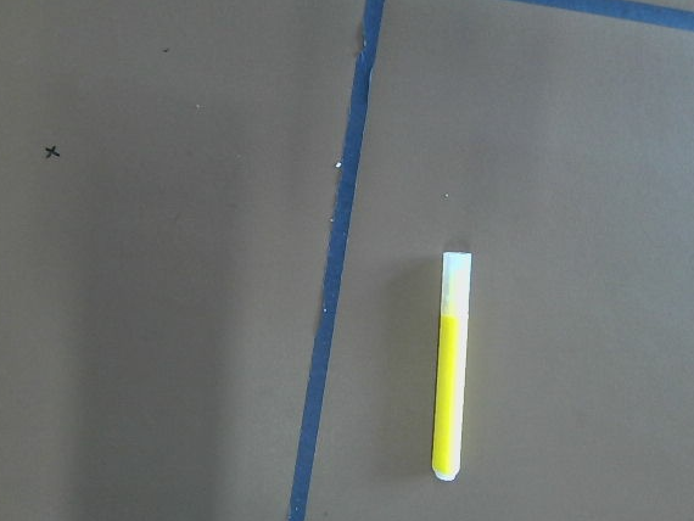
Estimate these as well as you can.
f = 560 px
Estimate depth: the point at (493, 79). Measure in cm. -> approximately 31.4cm
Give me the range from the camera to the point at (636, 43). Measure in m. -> approximately 0.316m
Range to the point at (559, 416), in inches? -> approximately 13.1in
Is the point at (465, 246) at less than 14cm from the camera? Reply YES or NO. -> NO
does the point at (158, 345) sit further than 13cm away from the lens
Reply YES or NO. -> YES
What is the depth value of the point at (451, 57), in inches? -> approximately 12.3in
